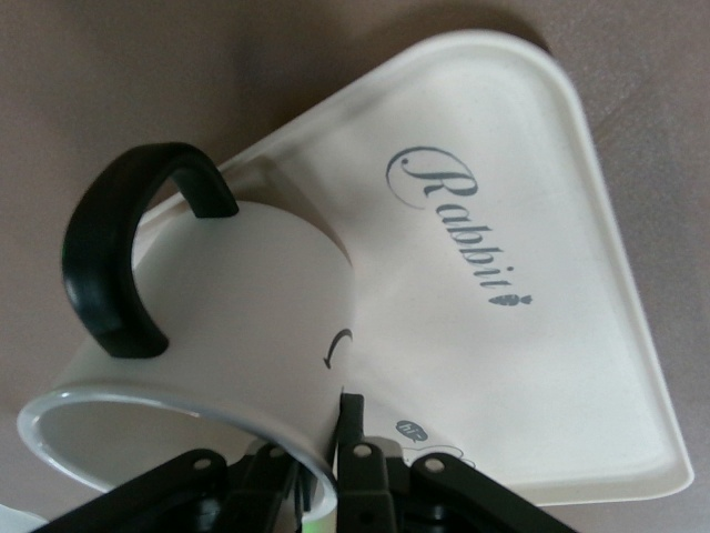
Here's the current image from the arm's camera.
(1) From the camera, how far is the point at (362, 386)? Use a full sentence.
Solution: From where the picture was taken, the point at (362, 386) is about 246 mm away.
(2) Say how much deeper the point at (517, 42) sits than the point at (112, 289). Use a full sentence.
Solution: The range offset of the point at (517, 42) beyond the point at (112, 289) is 23 mm.
(3) Need depth of the point at (401, 294) from the camera. Use a full sentence.
Solution: Seen from the camera, the point at (401, 294) lies at a depth of 191 mm.
(4) How far does the point at (489, 359) lie from the point of view of this shot? Use a full sentence.
Solution: In camera coordinates, the point at (489, 359) has a depth of 213 mm.
(5) What's farther from the viewpoint: the point at (22, 148) or the point at (533, 438)? Use a full sentence.
Solution: Given the point at (22, 148) and the point at (533, 438), the farther one from the lens is the point at (533, 438).
